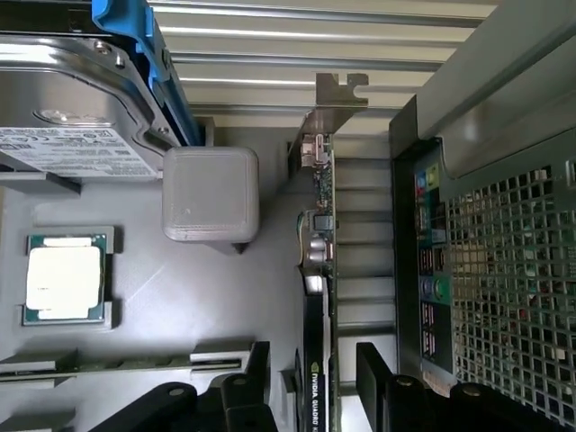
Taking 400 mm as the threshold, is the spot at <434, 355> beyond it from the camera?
no

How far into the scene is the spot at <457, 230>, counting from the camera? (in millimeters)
around 195 mm

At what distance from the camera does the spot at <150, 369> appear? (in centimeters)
around 20.6 cm

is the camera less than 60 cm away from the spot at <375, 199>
yes

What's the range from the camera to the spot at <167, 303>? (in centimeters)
around 23.3 cm

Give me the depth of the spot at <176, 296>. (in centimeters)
around 23.4 cm

